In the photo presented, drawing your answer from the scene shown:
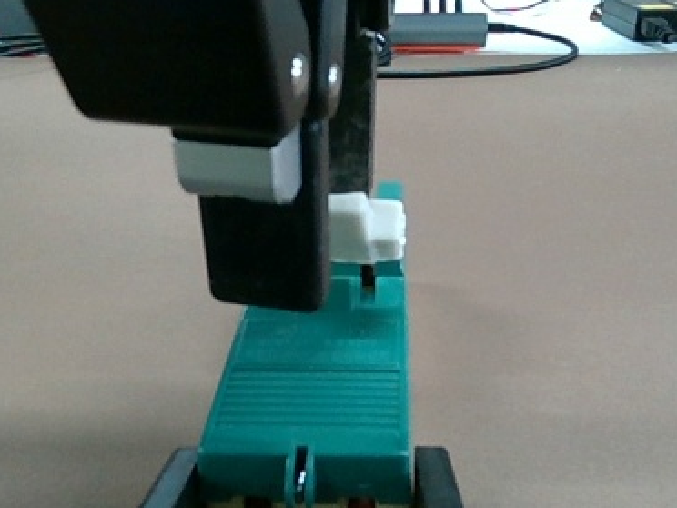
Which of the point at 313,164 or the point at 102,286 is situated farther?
the point at 102,286

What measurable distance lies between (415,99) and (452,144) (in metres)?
0.098

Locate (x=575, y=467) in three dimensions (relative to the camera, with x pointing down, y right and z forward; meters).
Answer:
(0.053, 0.059, 0.171)

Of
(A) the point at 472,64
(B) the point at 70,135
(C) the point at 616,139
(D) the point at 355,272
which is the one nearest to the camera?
(D) the point at 355,272

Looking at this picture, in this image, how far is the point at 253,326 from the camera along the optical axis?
0.583ft

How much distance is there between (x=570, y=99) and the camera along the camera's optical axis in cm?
47.5

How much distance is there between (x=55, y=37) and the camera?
0.329 feet

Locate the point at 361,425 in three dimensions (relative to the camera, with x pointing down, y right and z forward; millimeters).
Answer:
(35, 5, 145)

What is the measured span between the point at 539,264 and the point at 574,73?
32.8 centimetres

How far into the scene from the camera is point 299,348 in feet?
0.555

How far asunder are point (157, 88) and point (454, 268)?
0.592 feet

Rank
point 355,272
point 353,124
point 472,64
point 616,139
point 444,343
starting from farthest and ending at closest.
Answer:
point 472,64 → point 616,139 → point 444,343 → point 355,272 → point 353,124

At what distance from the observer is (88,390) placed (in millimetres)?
209

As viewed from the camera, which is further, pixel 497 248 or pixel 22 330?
pixel 497 248

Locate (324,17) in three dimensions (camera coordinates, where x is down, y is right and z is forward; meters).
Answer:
(-0.040, -0.002, 0.118)

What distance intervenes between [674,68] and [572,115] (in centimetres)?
17.3

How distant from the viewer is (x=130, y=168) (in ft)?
1.244

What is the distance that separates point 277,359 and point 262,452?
0.098ft

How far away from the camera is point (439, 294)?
0.820 ft

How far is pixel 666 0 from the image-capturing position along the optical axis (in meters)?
0.705

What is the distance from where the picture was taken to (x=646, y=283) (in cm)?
25.0

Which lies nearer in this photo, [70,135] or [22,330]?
[22,330]

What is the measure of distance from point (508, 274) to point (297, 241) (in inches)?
5.49
